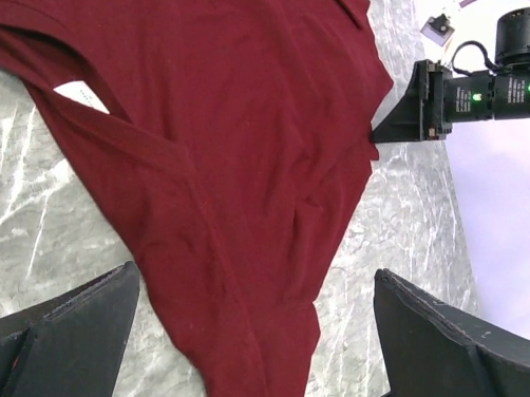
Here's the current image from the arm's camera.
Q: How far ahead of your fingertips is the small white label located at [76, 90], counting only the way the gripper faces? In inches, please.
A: roughly 7.6 inches
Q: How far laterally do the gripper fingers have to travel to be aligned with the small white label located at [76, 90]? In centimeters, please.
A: 14.2 centimeters to the left
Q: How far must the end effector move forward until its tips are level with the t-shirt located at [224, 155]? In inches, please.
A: roughly 8.7 inches
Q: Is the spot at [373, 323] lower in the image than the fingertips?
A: yes
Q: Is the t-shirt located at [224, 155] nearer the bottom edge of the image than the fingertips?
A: no
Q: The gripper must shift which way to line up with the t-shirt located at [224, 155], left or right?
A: left
